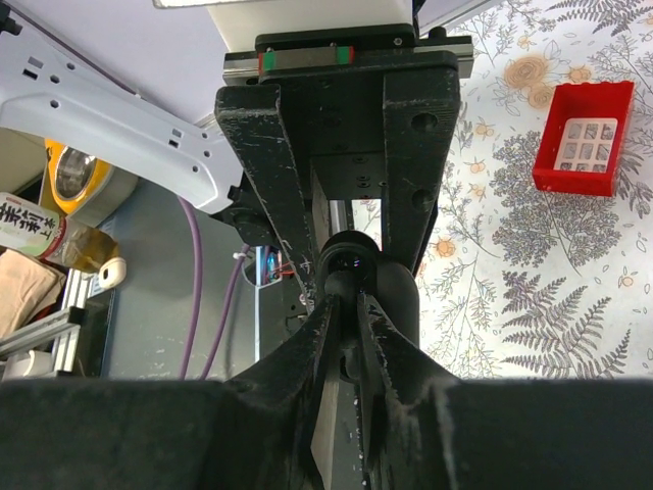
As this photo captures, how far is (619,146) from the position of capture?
14.00 inches

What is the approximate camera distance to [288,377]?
79 millimetres

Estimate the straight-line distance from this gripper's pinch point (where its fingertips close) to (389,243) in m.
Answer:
0.032

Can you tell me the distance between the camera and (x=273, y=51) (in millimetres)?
138

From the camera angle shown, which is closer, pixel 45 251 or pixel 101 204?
pixel 45 251

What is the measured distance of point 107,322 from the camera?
2.352ft

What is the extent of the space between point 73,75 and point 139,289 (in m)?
0.427

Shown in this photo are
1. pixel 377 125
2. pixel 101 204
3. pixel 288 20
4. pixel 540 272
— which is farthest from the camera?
pixel 101 204

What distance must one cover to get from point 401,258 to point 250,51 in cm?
9.1

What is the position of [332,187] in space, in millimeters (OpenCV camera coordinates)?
(3, -27, 207)

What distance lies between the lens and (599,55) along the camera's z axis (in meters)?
0.426

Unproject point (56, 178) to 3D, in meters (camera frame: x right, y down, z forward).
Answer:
(-0.510, -0.126, 0.860)

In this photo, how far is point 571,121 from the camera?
0.414 m

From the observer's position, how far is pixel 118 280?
72.6 cm

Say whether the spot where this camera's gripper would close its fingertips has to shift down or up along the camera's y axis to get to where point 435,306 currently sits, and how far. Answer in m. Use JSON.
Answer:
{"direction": "down", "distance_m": 0.041}

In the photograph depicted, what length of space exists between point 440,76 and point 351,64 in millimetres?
26

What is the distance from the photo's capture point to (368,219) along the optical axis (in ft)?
1.672

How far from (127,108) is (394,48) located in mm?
295

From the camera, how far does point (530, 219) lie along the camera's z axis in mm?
406

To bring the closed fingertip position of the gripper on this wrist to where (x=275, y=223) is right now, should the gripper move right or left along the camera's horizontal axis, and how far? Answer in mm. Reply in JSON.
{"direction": "left", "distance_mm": 27}

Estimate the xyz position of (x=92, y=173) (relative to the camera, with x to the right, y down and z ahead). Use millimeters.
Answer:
(-438, -135, 850)

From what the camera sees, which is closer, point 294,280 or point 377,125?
point 377,125

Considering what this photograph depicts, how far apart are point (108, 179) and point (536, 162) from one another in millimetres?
684

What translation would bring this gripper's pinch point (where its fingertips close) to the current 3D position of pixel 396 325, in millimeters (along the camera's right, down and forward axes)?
(17, 8, 3)

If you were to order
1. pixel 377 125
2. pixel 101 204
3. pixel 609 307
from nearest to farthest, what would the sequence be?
pixel 377 125 < pixel 609 307 < pixel 101 204

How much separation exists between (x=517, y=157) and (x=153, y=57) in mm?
549
